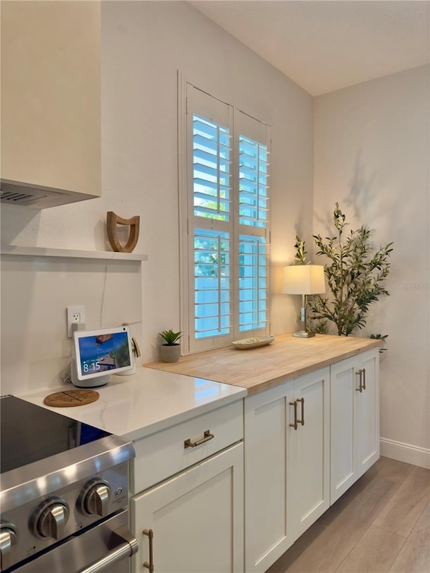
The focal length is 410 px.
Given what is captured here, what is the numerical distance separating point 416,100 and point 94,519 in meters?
3.07

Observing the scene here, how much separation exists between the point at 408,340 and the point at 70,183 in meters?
2.50

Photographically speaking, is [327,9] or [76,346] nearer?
[76,346]

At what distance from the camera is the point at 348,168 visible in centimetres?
311

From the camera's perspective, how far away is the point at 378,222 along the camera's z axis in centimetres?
296

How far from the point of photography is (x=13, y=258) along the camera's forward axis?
1399mm

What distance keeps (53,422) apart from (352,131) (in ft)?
9.48

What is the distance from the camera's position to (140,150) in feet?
6.30

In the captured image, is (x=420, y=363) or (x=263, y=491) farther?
(x=420, y=363)

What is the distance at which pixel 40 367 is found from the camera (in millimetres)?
1476

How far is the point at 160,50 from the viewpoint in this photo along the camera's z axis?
2004 millimetres

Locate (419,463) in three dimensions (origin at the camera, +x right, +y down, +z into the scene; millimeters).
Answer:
(1400, 1214, 2793)

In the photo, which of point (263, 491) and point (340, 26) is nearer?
point (263, 491)

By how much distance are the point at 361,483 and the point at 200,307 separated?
5.16ft

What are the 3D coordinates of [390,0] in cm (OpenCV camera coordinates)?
(90, -147, 209)

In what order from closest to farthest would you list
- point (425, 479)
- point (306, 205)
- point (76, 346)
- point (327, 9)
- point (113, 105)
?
point (76, 346) → point (113, 105) → point (327, 9) → point (425, 479) → point (306, 205)

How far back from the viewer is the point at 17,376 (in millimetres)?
1412

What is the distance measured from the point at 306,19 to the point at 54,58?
1647 mm

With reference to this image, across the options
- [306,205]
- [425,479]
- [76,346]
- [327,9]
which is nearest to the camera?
[76,346]

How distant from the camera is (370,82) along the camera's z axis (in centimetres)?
298

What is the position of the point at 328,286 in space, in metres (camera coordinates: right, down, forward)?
(0.89, 0.00, 3.20)

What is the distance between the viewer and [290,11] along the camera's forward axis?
2.18 meters

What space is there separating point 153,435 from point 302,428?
0.94m
